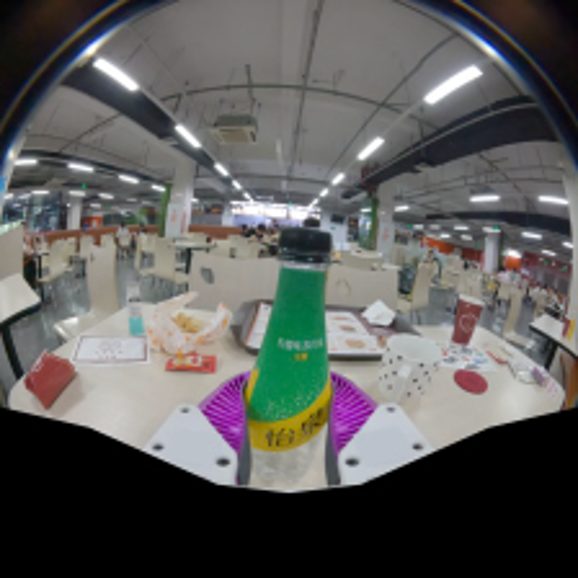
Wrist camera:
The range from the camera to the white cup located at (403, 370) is 26 centimeters.
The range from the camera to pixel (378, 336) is 49 centimeters.
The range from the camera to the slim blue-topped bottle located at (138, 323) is 37 centimeters.
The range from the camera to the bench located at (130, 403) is 20 centimeters.
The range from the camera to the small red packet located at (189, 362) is 32 centimeters.
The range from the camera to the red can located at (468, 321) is 45 centimeters.
